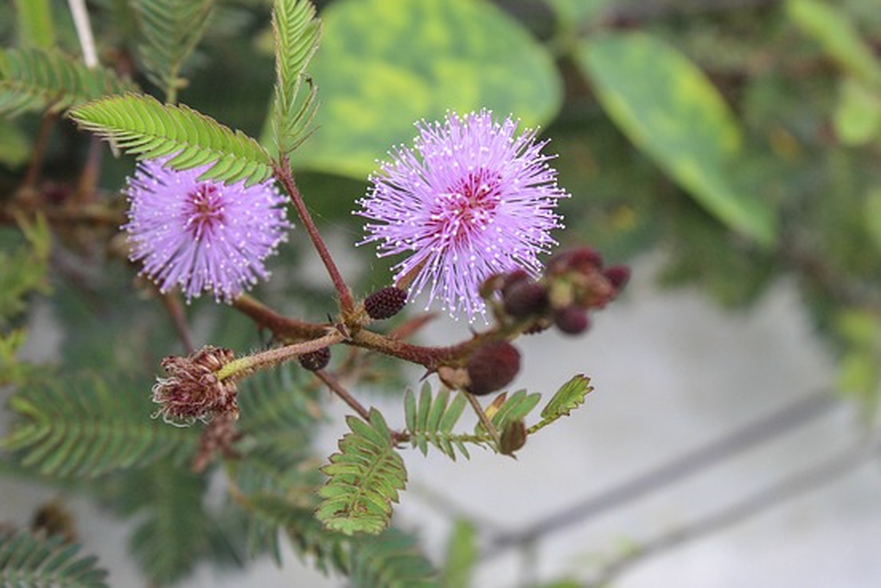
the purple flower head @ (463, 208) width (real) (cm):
1.9
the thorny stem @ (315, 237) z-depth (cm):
14.4
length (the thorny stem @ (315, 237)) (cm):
1.5
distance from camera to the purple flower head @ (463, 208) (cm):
15.0
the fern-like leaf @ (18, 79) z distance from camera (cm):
16.5
